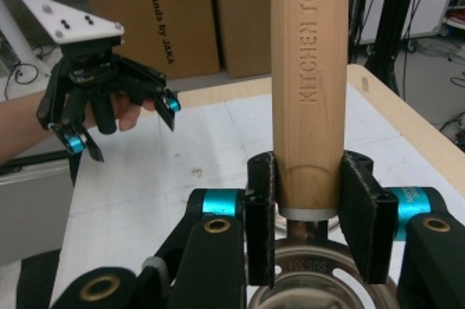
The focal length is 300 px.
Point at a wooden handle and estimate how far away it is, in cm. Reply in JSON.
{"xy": [308, 89], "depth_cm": 9.4}
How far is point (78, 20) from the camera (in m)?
0.291
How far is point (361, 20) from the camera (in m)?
1.339
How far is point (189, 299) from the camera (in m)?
0.047
